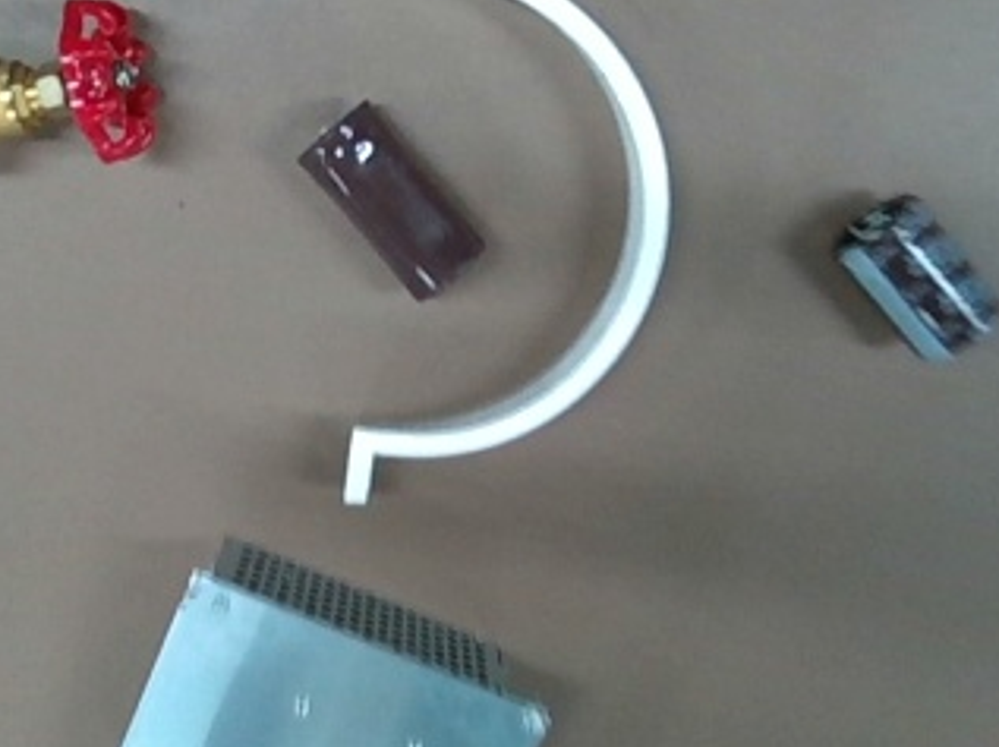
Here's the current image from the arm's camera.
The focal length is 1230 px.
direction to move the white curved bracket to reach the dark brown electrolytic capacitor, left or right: left
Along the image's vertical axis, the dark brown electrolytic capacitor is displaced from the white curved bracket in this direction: up.
